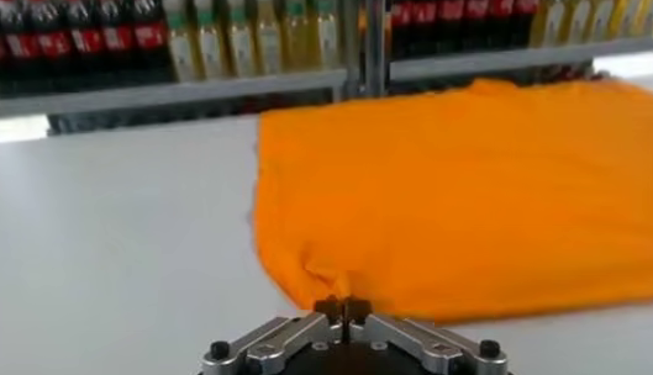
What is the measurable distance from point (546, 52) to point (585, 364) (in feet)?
3.724

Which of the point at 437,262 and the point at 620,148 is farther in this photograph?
the point at 620,148

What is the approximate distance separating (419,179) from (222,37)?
79.9 centimetres

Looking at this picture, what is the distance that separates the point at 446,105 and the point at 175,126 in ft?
1.144

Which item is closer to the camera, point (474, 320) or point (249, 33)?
point (474, 320)

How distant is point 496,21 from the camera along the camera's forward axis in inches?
43.66

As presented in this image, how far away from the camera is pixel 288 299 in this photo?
258 millimetres

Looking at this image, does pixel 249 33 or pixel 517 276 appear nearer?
pixel 517 276

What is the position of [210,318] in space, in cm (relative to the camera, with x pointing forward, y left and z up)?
(24.4, 7.1, -8.0)

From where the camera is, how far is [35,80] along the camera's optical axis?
960 millimetres

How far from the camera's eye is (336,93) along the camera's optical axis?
126.3cm

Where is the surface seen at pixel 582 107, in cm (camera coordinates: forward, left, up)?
(52.0, -32.0, 9.9)

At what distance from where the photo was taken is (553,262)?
0.907 ft

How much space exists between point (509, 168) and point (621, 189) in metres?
0.092

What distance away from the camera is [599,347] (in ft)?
0.724

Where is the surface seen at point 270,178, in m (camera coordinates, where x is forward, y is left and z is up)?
(0.392, 0.053, 0.009)

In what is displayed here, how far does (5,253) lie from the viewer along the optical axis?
308 millimetres

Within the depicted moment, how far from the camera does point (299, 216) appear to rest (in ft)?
1.099

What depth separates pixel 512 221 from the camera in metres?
0.321

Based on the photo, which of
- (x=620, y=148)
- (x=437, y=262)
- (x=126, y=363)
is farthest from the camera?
(x=620, y=148)

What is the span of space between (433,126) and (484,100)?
0.360 ft

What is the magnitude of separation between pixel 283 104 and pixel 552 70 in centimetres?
89.2

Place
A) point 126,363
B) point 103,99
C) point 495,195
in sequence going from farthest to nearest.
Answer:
point 103,99 → point 495,195 → point 126,363
